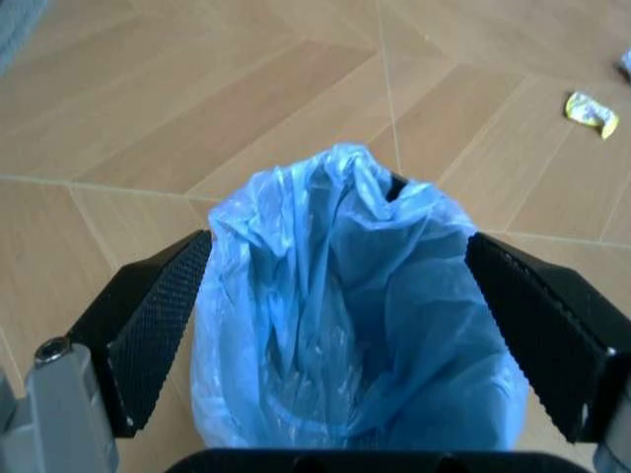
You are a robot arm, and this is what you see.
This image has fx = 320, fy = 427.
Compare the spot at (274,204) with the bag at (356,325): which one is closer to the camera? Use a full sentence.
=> In the comparison between the spot at (274,204) and the bag at (356,325), the closer to the camera is the spot at (274,204).
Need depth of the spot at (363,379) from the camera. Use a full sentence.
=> The distance between the lens and the spot at (363,379) is 0.441 metres.
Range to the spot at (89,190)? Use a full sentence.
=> The spot at (89,190) sits 0.538 metres from the camera.
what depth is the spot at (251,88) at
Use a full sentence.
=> From where the picture was taken, the spot at (251,88) is about 0.688 metres away.
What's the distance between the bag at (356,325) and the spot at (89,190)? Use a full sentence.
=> Taking depth into account, the bag at (356,325) and the spot at (89,190) are 0.477 metres apart.
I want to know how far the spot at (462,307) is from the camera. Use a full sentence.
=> The spot at (462,307) sits 0.270 metres from the camera.
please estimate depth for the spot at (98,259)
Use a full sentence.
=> The spot at (98,259) has a depth from the camera of 0.489 metres.
